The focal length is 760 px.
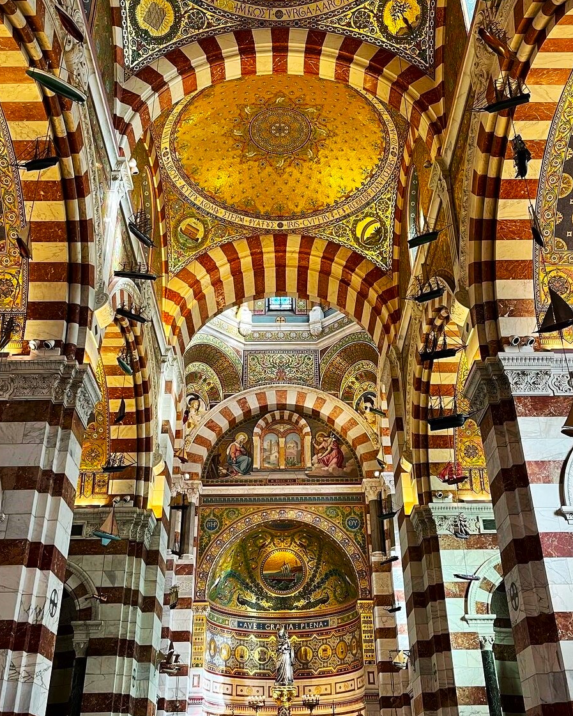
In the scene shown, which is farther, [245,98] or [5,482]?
[245,98]

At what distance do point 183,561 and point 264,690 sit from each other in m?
4.51

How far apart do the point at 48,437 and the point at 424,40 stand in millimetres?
7367

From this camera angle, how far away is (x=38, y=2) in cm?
721

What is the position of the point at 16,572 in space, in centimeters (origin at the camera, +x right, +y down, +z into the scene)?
(-259, 205, 731)

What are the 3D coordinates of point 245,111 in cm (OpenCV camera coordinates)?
(-70, -423, 1299)

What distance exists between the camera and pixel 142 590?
38.6ft

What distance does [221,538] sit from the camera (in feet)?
66.9

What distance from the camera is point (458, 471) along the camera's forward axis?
12306 mm

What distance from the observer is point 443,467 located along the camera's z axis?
1249 cm

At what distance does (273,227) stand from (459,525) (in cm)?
654

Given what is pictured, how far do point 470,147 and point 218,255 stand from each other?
683cm

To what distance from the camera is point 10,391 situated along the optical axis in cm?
816

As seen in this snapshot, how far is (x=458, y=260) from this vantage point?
9.27 metres

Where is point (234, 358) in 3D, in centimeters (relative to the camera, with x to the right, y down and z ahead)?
(-144, 2, 2098)

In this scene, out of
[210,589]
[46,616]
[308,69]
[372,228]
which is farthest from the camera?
[210,589]

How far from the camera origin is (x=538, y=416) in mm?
8095

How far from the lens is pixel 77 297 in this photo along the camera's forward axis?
8608 millimetres

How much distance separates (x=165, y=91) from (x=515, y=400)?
6630 millimetres

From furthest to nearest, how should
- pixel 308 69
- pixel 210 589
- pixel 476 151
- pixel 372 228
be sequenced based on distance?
pixel 210 589, pixel 372 228, pixel 308 69, pixel 476 151

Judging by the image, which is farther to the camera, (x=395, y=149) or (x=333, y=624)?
(x=333, y=624)

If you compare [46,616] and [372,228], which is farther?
[372,228]

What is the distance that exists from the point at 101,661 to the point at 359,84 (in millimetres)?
9255
